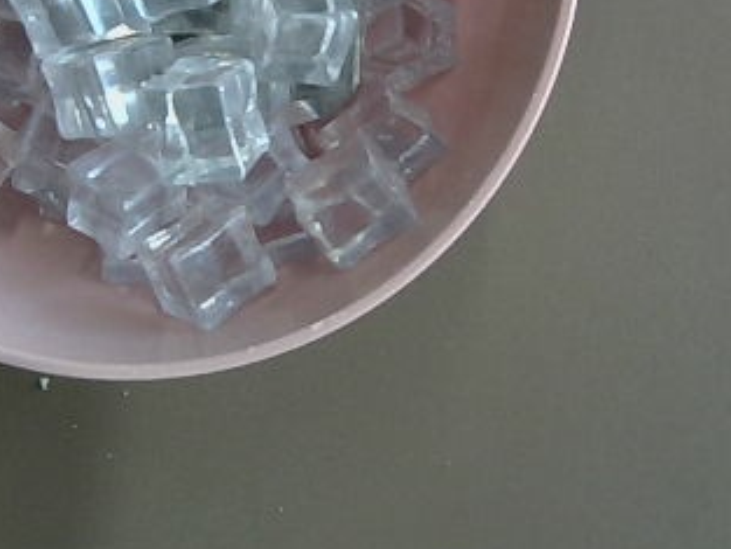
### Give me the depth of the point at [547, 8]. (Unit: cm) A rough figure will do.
about 24 cm

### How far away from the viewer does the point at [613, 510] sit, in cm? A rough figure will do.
about 36 cm

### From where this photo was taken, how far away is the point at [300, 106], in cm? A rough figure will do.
about 26 cm

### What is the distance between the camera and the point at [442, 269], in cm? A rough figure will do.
about 34 cm

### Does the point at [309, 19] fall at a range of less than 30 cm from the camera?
yes

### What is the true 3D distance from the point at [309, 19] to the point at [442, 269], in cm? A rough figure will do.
about 12 cm

